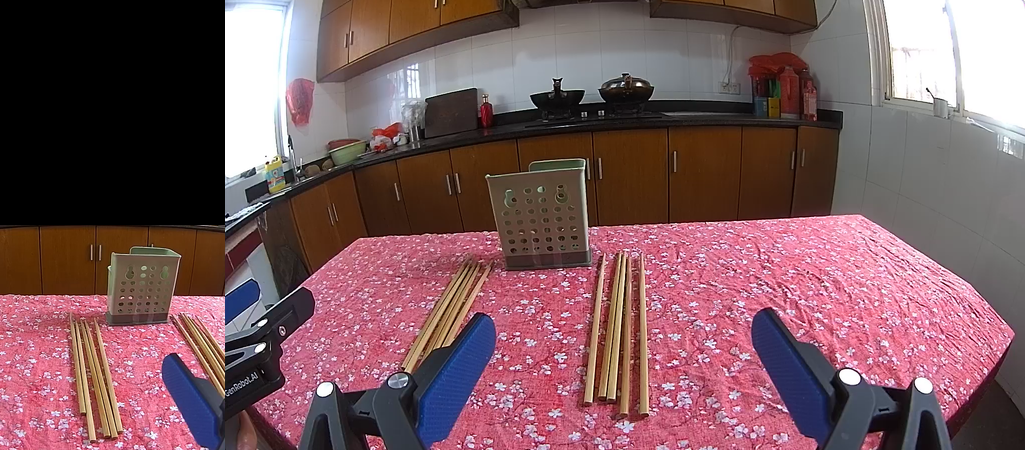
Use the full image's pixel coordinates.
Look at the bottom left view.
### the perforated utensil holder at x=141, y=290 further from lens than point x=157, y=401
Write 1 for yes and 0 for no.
1

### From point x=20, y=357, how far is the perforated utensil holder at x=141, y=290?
256mm

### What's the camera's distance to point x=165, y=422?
264mm

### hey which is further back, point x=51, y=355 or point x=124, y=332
point x=124, y=332

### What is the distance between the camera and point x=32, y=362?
337mm

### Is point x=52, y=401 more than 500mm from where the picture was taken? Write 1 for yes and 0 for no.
0

